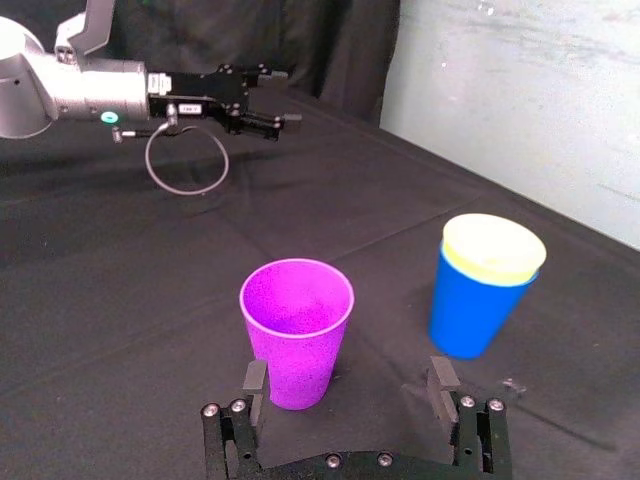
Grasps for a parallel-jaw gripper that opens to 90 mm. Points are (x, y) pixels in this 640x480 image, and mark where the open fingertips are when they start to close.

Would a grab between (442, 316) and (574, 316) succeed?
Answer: No

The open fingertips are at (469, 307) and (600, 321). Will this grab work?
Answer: No

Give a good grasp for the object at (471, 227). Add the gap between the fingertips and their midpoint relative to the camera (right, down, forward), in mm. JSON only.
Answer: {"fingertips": [[421, 254], [544, 299]], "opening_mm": 85, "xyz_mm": [108, 20, 272]}

